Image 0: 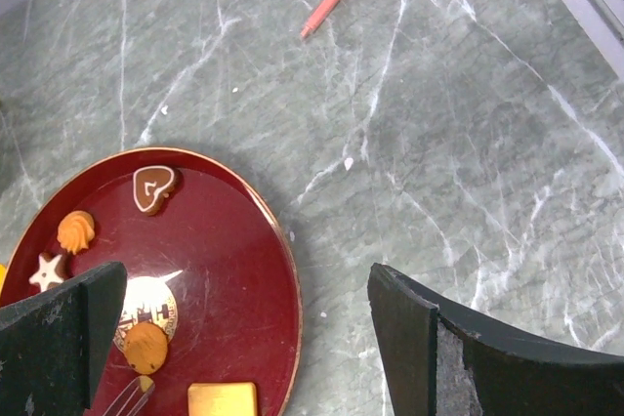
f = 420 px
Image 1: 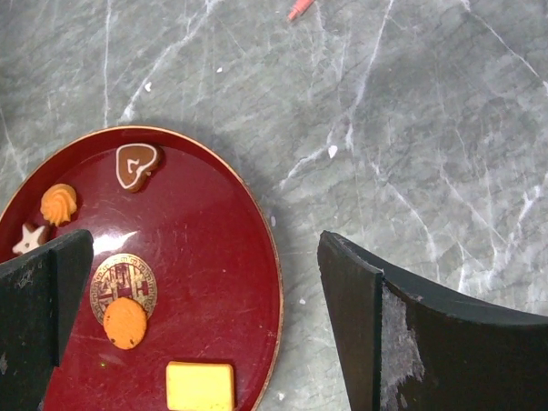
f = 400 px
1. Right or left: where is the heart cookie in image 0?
Left
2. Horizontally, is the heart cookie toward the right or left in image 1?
Left
